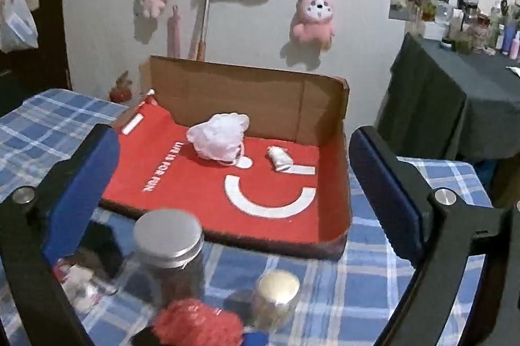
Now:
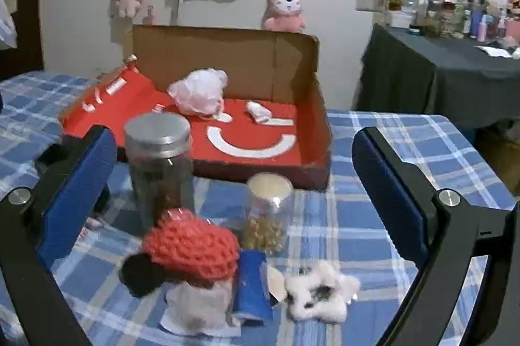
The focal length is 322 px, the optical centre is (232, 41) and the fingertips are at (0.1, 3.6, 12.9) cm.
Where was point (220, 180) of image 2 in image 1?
[233, 248]
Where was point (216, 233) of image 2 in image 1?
[222, 322]
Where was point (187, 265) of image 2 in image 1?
out of view
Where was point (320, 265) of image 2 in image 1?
out of view
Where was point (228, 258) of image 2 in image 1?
[231, 345]
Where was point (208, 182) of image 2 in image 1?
[220, 249]
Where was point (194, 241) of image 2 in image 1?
[200, 331]
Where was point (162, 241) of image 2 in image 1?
[171, 329]
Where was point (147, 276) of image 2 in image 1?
out of view
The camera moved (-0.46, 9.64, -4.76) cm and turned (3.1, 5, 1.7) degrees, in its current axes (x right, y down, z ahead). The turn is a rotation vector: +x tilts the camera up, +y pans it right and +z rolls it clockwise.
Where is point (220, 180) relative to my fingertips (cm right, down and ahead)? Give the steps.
In image 1: (233, 248)
Lens distortion: too large to triangulate
Estimated depth ≈ 35.7 cm
Right of the camera ≈ -1.4 cm
Down from the camera ≈ 16.6 cm
From the fingertips = (right, down, depth) - fingertips = (-1.4, 16.6, 35.7) - (0.1, 3.6, 12.9) = (-1.5, 13.0, 22.8) cm
Would the fingertips close on that exact spot? no
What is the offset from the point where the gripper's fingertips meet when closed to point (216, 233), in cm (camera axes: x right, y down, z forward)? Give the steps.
In image 1: (222, 322)
Lens distortion: too large to triangulate
Estimated depth ≈ 23.0 cm
Right of the camera ≈ -1.3 cm
Down from the camera ≈ 15.9 cm
From the fingertips = (right, down, depth) - fingertips = (-1.3, 15.9, 23.0) - (0.1, 3.6, 12.9) = (-1.4, 12.3, 10.1) cm
Would the fingertips close on that exact spot? no
